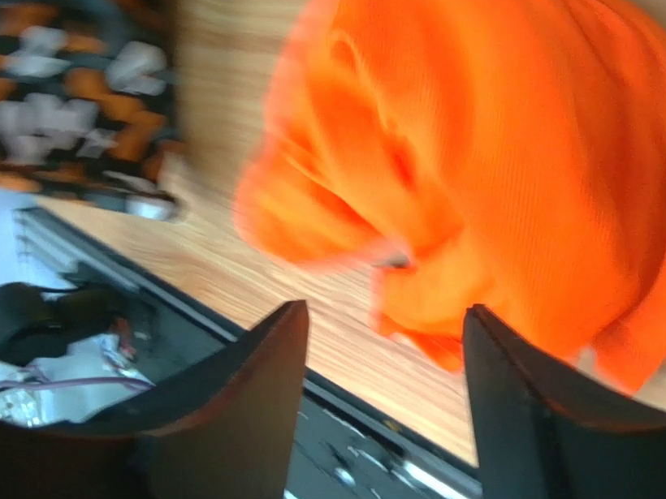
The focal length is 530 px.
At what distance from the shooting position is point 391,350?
404 mm

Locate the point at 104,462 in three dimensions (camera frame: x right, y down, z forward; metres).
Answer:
(-0.021, 0.020, 0.050)

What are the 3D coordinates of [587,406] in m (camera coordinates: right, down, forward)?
(0.036, 0.022, 0.071)

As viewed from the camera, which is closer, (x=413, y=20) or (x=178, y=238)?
(x=413, y=20)

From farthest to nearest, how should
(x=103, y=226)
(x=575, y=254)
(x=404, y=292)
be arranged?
(x=103, y=226), (x=404, y=292), (x=575, y=254)

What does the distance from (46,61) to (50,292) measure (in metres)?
0.335

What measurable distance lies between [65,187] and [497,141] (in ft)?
1.191

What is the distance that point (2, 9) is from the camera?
36.7cm

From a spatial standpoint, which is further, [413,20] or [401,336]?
[401,336]

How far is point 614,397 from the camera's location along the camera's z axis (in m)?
0.077

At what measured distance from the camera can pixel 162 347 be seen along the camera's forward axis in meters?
0.647

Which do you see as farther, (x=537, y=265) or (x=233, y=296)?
(x=233, y=296)

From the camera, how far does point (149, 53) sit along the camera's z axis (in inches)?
18.54

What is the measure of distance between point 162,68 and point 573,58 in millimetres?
379

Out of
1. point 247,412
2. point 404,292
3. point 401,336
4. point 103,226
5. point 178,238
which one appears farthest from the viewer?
point 103,226

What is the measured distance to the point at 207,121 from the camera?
50.4 cm

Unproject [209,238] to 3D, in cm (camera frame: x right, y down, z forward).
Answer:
(-12.3, -1.1, 54.1)

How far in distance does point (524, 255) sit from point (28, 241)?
2.818 ft

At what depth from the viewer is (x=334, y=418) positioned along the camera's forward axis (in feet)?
1.516

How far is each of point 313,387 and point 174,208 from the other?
0.207 m

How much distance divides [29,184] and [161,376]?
0.309m

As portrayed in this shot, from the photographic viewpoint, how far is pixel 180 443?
0.201ft

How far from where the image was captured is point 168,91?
1.667 feet
